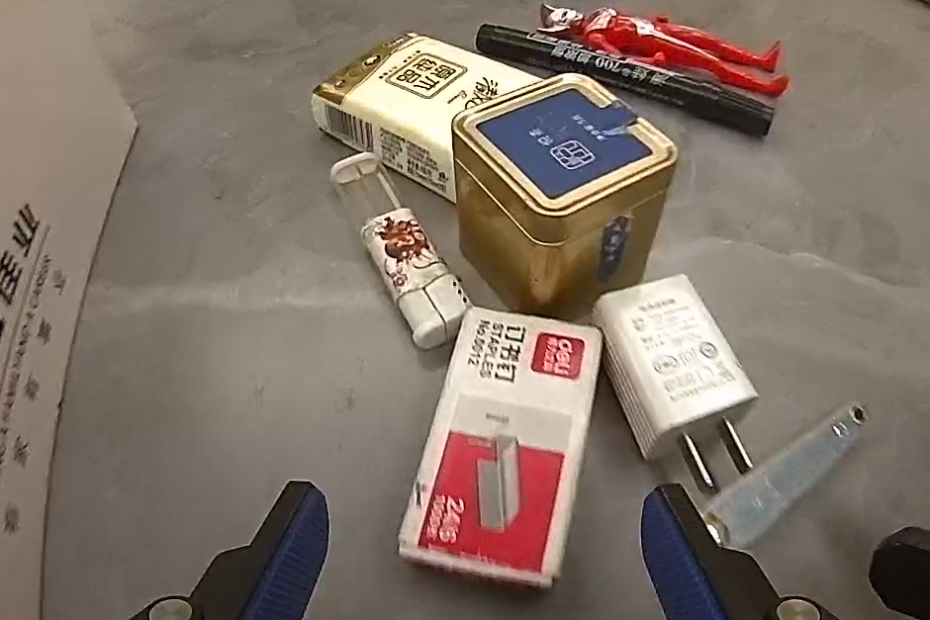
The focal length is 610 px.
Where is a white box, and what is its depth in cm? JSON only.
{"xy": [492, 500], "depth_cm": 13.8}
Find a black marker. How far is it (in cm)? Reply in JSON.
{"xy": [552, 53], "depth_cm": 24.3}
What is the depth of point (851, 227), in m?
0.20
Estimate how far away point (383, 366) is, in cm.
17.5
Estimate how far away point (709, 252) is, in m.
0.20
